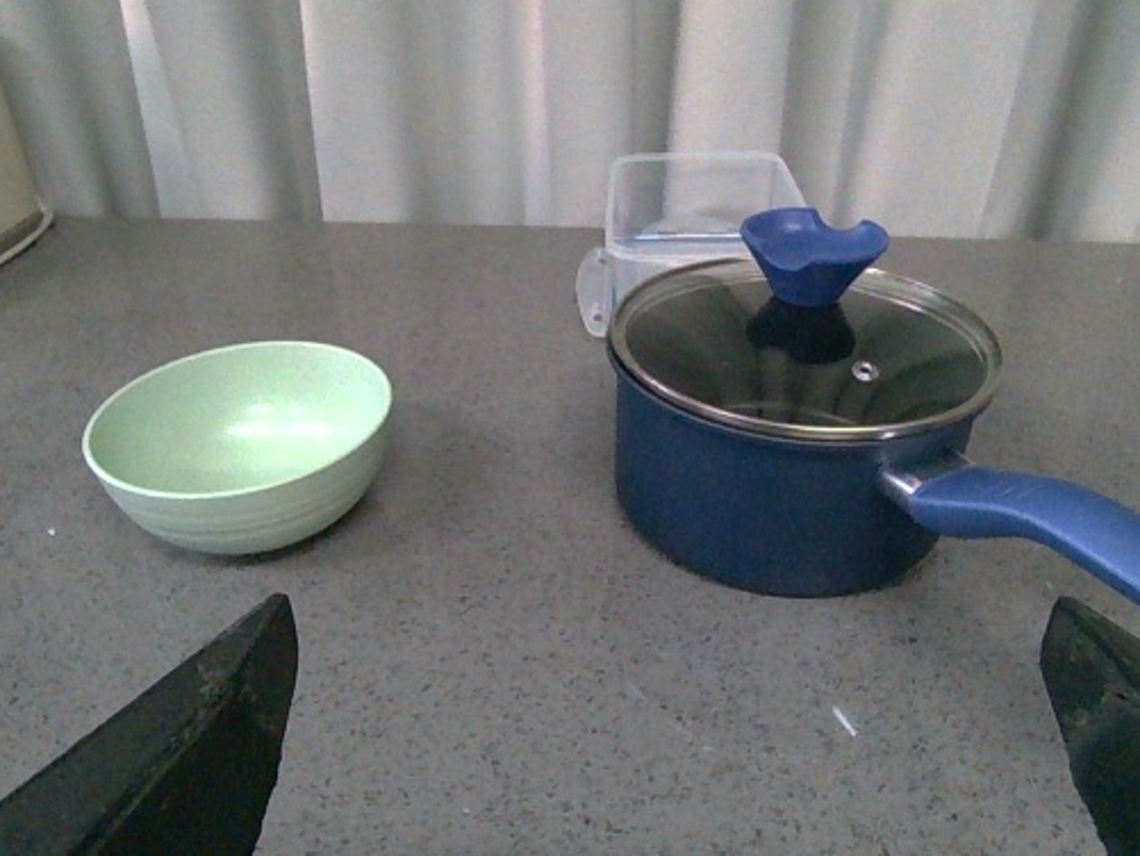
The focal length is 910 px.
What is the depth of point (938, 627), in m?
0.369
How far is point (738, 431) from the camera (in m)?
0.336
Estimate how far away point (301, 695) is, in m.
0.340
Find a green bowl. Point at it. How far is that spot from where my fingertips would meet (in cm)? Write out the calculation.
Where the fingertips would meet: pixel (650, 619), depth ≈ 10.0 cm
Green bowl: pixel (237, 449), depth ≈ 45.9 cm
Ahead = object depth − fingertip depth = 45.9 − 10.0 = 35.9 cm
Right of the fingertips ≈ -18.1 cm
Down from the fingertips ≈ -0.5 cm
Total distance = √(ahead² + right² + down²) = √(35.9² + (-18.1)² + (-0.5)²) = 40.2 cm
